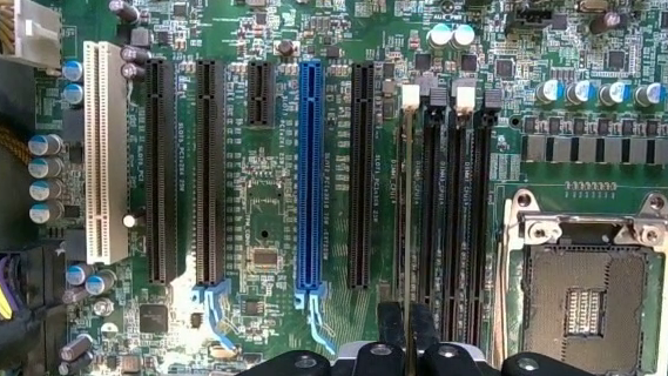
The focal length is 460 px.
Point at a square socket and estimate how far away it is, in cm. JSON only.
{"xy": [587, 304], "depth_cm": 19.3}
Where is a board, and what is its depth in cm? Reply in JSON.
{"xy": [263, 15], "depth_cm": 18.5}
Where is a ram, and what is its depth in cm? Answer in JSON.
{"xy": [404, 217], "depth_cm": 19.0}
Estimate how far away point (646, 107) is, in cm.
18.8
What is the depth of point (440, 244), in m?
0.190
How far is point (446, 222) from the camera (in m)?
0.189
